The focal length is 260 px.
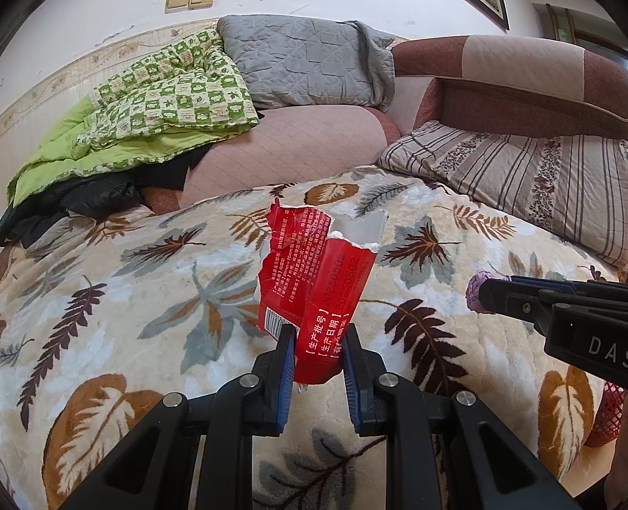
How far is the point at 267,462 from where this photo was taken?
0.11 metres

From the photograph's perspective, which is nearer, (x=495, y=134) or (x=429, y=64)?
(x=495, y=134)

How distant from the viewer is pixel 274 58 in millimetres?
573

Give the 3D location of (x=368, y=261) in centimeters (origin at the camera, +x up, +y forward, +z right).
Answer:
(-0.2, 9.5, 2.1)

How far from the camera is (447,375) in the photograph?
155mm

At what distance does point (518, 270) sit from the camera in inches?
10.20

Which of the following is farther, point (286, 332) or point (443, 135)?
point (443, 135)

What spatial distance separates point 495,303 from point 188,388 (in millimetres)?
212

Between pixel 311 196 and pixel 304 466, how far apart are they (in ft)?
1.52

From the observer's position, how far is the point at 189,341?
7.67 inches

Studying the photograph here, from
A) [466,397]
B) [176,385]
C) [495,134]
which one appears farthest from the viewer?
[495,134]

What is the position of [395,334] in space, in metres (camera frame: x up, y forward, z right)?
(-0.067, 0.200, 0.069)

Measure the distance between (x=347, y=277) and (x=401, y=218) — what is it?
13.42 inches

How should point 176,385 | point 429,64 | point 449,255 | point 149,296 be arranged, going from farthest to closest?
point 429,64, point 449,255, point 149,296, point 176,385

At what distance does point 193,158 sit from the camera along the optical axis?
20.53 inches

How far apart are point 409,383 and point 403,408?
0.01m

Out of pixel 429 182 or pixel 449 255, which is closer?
pixel 449 255

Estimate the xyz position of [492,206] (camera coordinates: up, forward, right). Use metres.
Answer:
(0.112, 0.458, 0.393)

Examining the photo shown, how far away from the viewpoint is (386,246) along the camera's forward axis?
33.5 centimetres

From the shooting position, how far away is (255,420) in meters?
0.06

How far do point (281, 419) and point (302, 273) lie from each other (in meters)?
0.07

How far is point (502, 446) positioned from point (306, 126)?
2.361 ft

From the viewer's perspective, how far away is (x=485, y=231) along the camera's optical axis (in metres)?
0.35
